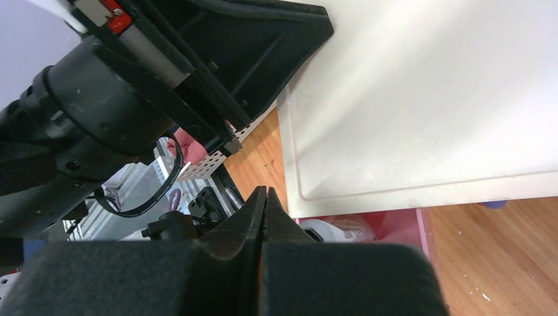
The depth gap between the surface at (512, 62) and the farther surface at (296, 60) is 2 inches.
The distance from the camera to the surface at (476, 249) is 12 inches.
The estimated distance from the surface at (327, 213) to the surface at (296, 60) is 4 inches.
